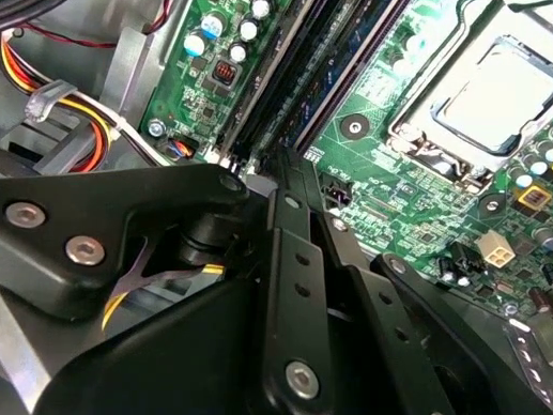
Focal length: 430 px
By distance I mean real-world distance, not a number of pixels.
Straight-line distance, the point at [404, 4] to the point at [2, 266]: 14.4 cm.
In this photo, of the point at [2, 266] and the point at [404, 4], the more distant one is the point at [404, 4].
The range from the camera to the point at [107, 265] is 7.2 cm.
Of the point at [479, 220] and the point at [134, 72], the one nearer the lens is the point at [134, 72].
